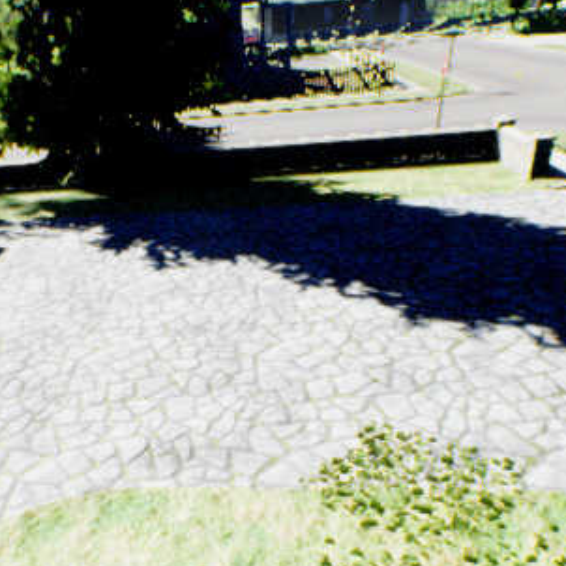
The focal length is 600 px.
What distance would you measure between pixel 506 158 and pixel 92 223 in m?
10.8

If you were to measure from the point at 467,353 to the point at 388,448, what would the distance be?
246 cm

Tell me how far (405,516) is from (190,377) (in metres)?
3.32

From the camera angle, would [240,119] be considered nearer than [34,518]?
No

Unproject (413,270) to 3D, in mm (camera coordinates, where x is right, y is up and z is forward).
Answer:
(2134, 132, 10958)

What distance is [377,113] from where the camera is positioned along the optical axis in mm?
26954

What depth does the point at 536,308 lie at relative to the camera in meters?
9.50

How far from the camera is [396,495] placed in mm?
5734

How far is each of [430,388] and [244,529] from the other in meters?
3.18

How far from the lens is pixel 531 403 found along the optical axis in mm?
7203

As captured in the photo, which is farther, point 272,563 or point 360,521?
point 360,521

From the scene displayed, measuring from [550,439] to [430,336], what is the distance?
241cm

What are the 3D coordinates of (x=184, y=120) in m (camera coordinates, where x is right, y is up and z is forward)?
(-4.75, 7.41, 28.90)

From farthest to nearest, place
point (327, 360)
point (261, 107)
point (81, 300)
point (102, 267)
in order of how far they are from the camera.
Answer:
1. point (261, 107)
2. point (102, 267)
3. point (81, 300)
4. point (327, 360)

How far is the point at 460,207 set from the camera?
14293mm

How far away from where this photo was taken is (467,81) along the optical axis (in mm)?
34621

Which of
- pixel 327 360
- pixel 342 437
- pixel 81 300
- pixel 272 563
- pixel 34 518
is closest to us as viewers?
pixel 272 563

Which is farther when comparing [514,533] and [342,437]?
[342,437]

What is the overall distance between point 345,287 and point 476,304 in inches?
77.8

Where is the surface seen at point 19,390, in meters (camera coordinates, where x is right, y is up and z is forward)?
(-3.48, -1.41, 7.37)

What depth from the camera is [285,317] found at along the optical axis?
9327mm

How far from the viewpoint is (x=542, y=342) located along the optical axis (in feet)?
28.1

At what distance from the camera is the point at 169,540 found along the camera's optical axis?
5.07 metres
